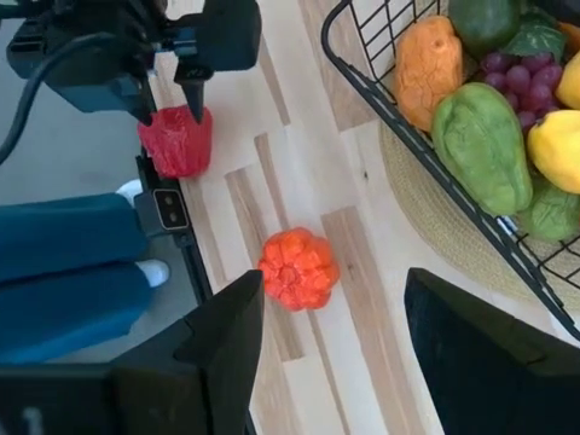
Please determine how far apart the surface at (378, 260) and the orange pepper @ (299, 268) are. 8.8 cm
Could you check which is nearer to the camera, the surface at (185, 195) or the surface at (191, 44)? The surface at (191, 44)
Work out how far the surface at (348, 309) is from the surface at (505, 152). 21.1 cm
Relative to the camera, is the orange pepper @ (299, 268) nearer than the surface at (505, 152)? No
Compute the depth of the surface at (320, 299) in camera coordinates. 35.7 cm
